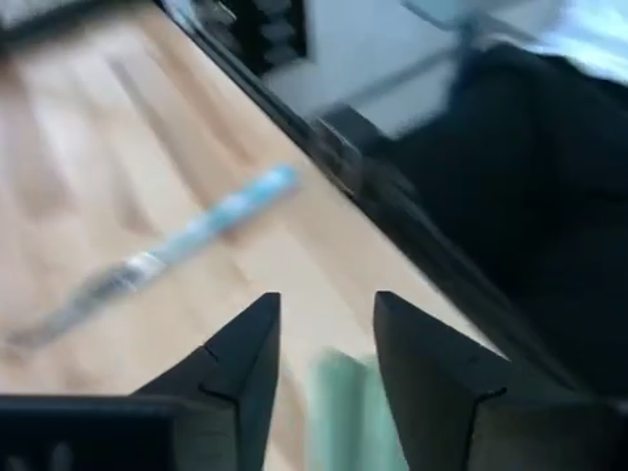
Relative to the camera, the green-handled utensil at pixel (344, 406) sits at a depth of 23 centimetres.
Relative to the camera, the point at (618, 271) sits at a depth of 28 centimetres.
Relative to the camera, the point at (361, 190) sits at a depth of 29 centimetres.
Relative to the camera, the point at (189, 376) sits at a depth of 6 centimetres.
Relative to the camera, the point at (55, 79) sits at a depth of 43 centimetres.
Relative to the camera, the point at (22, 148) sits at a depth of 37 centimetres.
The camera is separated from the point at (465, 259) by 27 centimetres.
